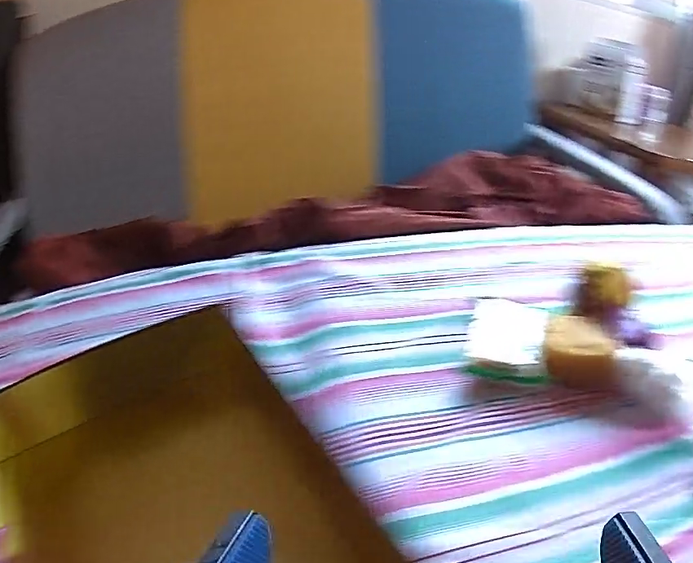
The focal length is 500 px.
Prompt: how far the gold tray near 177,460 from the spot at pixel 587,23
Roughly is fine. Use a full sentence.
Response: Measured point to point, the gold tray near 177,460 and the spot at pixel 587,23 are 1612 mm apart.

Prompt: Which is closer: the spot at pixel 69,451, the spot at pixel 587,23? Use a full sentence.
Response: Looking at the spot at pixel 69,451 and the spot at pixel 587,23, what sits nearer the lens is the spot at pixel 69,451.

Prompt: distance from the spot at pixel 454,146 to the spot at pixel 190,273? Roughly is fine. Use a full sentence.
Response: The spot at pixel 454,146 and the spot at pixel 190,273 are 738 mm apart.

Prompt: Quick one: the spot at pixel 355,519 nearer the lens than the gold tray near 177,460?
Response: Yes.

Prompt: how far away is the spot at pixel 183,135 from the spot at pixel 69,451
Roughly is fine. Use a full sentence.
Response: Between the spot at pixel 69,451 and the spot at pixel 183,135, the distance is 765 mm.

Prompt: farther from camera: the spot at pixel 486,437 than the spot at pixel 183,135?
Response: No.

